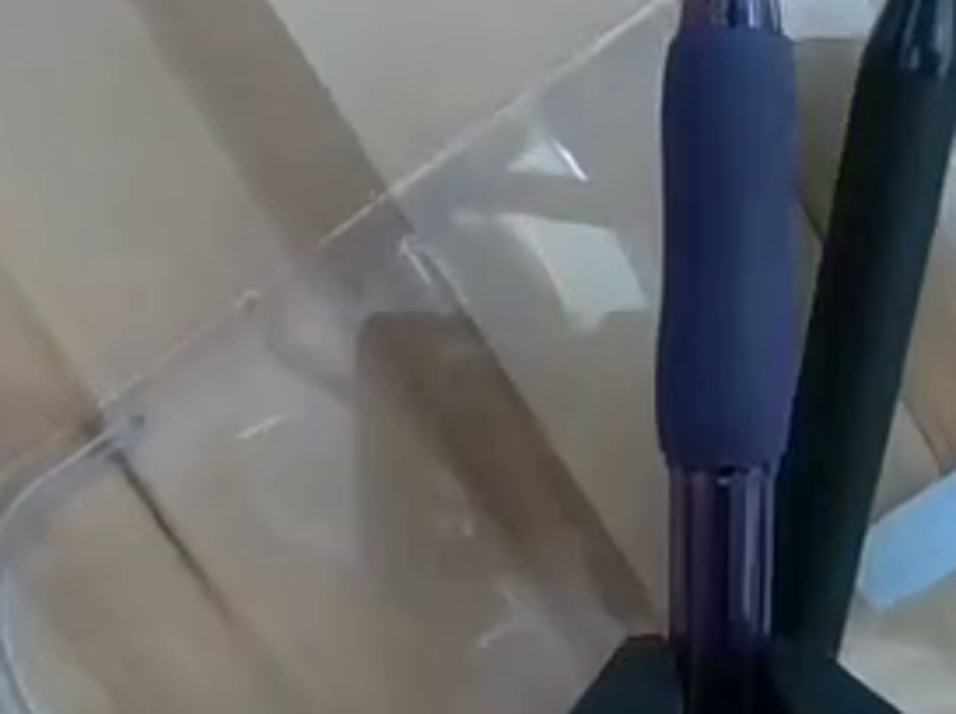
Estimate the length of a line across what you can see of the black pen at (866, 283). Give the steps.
Real size ~ 1.0 cm
Opposite edges: (817, 274), (920, 294)
Size in the image = sqrt((920 - 817)**2 + (294 - 274)**2) = 105 px
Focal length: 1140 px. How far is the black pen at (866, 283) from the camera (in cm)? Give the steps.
Distance = focal length * real size / size in the image = 1140 * 1.0 / 105 = 10.9 cm
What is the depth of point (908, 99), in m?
0.11
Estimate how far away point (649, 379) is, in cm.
12.6
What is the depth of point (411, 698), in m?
0.14
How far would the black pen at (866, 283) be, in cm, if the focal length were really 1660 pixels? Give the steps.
Distance = focal length * real size / size in the image = 1660 * 1.0 / 105 = 15.8 cm
